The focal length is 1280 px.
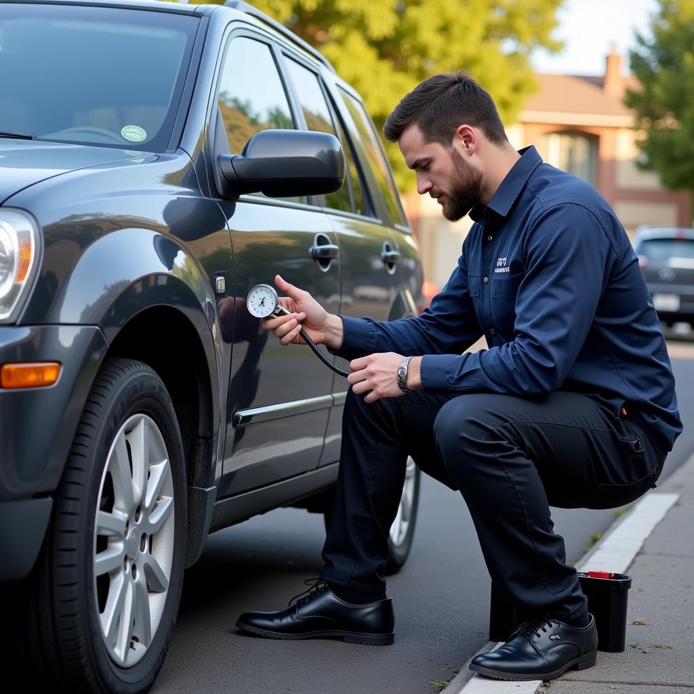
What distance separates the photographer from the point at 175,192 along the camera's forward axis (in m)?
3.19

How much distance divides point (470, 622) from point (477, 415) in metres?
1.14

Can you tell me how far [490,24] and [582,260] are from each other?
23863 millimetres

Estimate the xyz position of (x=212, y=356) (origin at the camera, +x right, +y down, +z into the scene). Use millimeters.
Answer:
(-343, 25, 3254)

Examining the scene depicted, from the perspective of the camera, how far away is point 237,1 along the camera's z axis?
4109mm

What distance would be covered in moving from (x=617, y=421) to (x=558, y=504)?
0.33 m

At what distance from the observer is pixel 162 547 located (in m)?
3.14

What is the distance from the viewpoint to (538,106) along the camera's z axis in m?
45.4

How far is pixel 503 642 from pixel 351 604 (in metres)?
0.46

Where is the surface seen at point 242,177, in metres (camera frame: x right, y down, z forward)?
(-0.28, -0.46, 3.46)

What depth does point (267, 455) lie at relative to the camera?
377 centimetres

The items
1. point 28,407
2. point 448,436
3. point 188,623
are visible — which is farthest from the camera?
point 188,623

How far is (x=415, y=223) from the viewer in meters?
40.7

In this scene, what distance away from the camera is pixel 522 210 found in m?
3.53

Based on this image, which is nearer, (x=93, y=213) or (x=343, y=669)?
(x=93, y=213)

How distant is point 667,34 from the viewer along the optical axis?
38938 mm

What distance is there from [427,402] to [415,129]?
78cm

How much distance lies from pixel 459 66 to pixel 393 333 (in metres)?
22.3

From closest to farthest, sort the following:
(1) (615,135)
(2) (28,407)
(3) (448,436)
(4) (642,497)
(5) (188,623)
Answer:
(2) (28,407) → (3) (448,436) → (5) (188,623) → (4) (642,497) → (1) (615,135)

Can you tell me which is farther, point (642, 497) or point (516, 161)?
point (642, 497)

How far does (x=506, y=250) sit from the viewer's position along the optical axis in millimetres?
3539

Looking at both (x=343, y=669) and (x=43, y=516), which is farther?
(x=343, y=669)

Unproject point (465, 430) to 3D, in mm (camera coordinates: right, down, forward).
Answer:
(304, 212, 3262)
